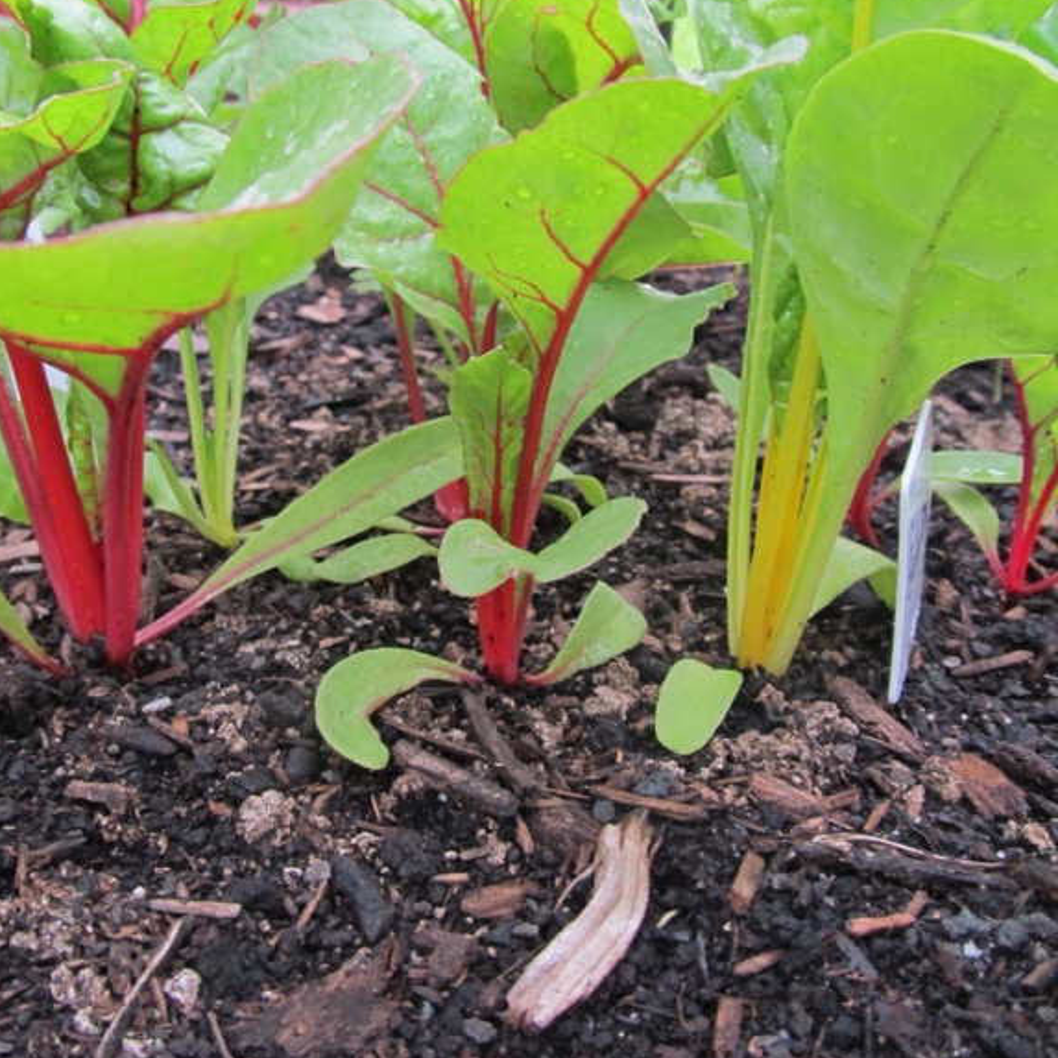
Query: does the bright green leaf blade seen at (x=573, y=192) sit closer to the lens than the yellow chard stem seen at (x=780, y=508) does
(Y/N)
Result: Y
Query: does the young seedling leaf seen at (x=335, y=508) sit closer to the lens than the dry stick on soil seen at (x=591, y=929) does
(Y/N)
Result: N
Query: does the spot at pixel (x=682, y=117) sit closer to the lens than the plastic garden tag does
(Y/N)
Result: Y
Query: how far away is the spot at pixel (x=1005, y=311) from the camera in this shot
Reply in plain English.
Result: Approximately 0.302 meters.
Query: What's the depth to the spot at pixel (x=953, y=288)? Reply in plain English.
Result: About 0.302 meters.
Query: What's the distance from my viewpoint to the spot at pixel (x=997, y=765)? Reply in plain English.
Result: About 0.342 meters.
Query: What's the spatial distance between the young seedling leaf seen at (x=335, y=508) and the yellow chard stem seen at (x=780, y=508)? Reply in plain English.
Result: Straight line: 0.087 meters.
